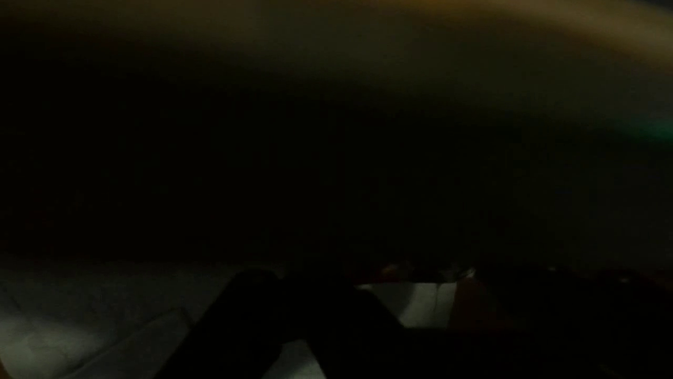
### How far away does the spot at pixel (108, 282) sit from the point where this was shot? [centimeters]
around 17.1 centimetres

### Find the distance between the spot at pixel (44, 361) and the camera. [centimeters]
around 17.6 centimetres

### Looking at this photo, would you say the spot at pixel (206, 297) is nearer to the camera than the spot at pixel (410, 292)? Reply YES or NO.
YES

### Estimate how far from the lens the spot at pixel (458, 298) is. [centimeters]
around 25.0 centimetres

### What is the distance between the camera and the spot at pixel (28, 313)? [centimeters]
around 16.6 centimetres

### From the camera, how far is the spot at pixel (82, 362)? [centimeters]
around 18.3 centimetres

